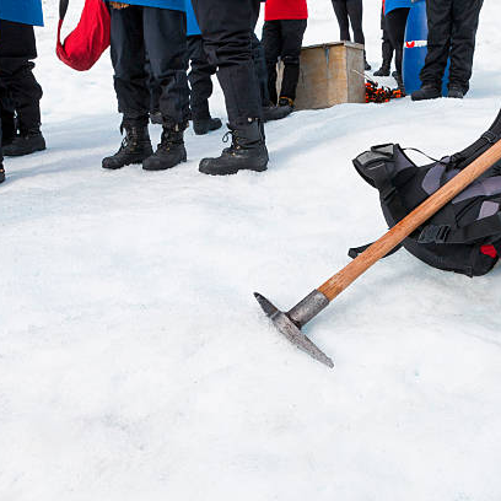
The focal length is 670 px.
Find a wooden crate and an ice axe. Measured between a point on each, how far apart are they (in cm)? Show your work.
Wooden crate: at (329, 75), depth ≈ 374.6 cm
Ice axe: at (409, 225), depth ≈ 149.1 cm
Gap in the image plane ≈ 94.6 cm
Depth gap = 374.6 − 149.1 = 225.5 cm
Straight-line distance = √(gap in the image plane² + depth gap²) = √(94.6² + 225.5²) = 244.5 cm
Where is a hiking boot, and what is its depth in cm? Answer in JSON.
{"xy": [240, 150], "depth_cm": 224.8}
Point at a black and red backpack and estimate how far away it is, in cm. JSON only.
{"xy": [491, 199], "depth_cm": 152.4}
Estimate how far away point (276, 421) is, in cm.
123.0
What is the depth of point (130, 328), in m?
1.411
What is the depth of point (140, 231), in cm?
178.6
